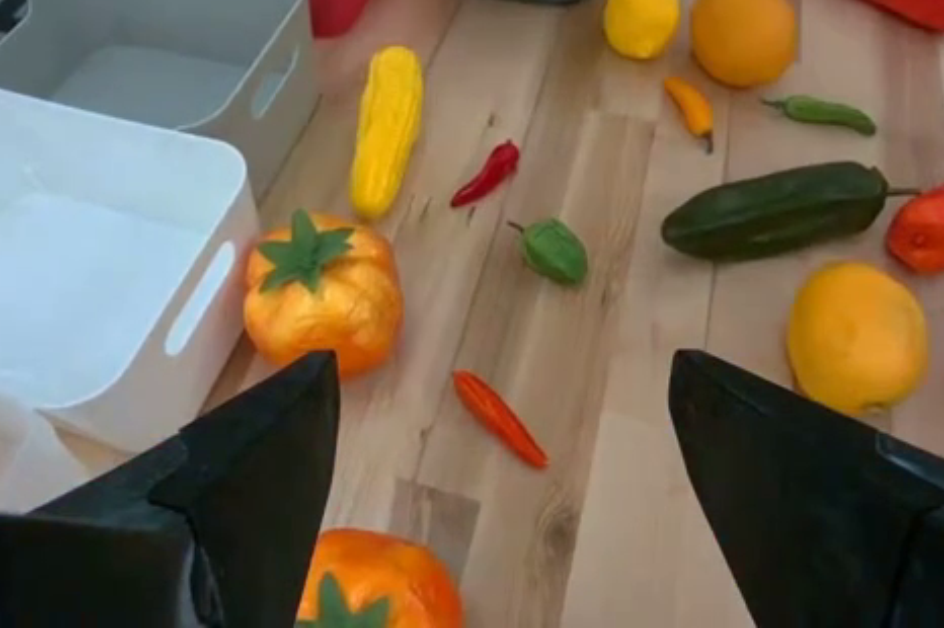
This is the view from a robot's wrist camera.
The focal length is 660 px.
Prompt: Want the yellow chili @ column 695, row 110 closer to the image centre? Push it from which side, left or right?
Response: right

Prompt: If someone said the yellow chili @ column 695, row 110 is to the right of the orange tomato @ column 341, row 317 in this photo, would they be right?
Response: yes

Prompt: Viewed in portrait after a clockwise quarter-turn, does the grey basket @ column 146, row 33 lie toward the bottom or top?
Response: top

